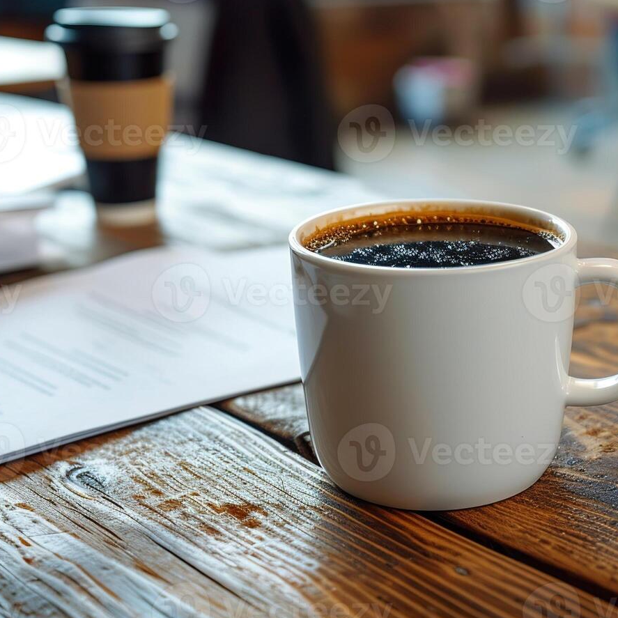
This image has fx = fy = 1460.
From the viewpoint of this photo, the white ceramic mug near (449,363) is 48.1 cm away.
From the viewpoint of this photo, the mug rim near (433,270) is 46.9 cm away.
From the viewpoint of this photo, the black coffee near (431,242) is 52.3 cm away.
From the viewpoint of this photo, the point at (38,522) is 49.6 cm away.
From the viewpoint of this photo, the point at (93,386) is 58.9 cm away.
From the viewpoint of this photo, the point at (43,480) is 52.3 cm away.
